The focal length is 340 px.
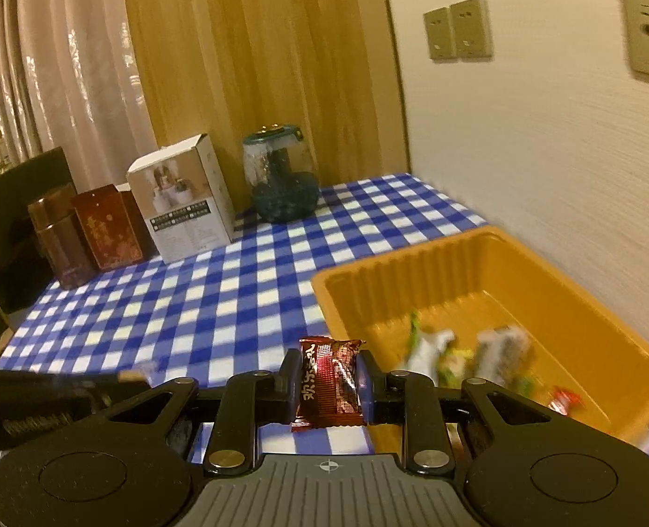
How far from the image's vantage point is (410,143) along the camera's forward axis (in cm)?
71.9

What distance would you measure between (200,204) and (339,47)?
0.41 metres

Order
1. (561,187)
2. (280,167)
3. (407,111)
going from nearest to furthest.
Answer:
(561,187) < (280,167) < (407,111)

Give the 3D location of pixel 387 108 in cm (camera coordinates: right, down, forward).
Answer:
(13.2, -33.0, 68.2)

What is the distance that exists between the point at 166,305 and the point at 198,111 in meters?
0.38

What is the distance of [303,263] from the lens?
1.642 feet

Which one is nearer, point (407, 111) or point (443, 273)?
point (443, 273)

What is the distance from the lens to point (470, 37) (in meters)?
0.38

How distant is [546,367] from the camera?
0.847 feet

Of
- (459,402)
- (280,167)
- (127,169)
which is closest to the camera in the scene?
(459,402)

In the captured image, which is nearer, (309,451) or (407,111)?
(309,451)

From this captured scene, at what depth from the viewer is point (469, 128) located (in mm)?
486

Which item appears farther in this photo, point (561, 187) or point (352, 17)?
point (352, 17)

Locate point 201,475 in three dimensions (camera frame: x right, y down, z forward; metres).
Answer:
(-0.022, 0.038, 0.052)

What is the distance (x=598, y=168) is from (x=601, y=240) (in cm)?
7.6

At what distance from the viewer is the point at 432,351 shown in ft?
0.90

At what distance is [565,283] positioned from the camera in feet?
0.84

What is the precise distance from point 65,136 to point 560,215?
182.8cm

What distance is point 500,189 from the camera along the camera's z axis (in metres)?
0.46

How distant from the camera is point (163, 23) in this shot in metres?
0.50

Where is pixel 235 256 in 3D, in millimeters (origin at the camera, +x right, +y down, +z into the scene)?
(-145, -11, 559)

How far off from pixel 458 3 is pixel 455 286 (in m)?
0.40

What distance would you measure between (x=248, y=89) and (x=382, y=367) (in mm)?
565
